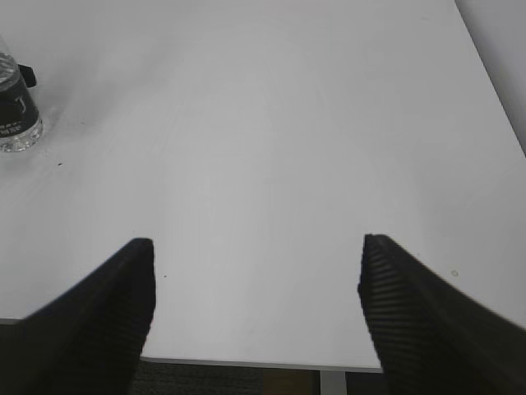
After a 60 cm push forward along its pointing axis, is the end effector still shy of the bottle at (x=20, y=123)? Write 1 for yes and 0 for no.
0
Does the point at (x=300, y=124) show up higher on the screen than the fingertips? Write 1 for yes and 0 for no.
1
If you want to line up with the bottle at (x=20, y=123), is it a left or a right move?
left
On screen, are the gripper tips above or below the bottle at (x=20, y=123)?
below
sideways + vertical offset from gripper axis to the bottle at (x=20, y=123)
23.7 cm to the left, 4.2 cm down
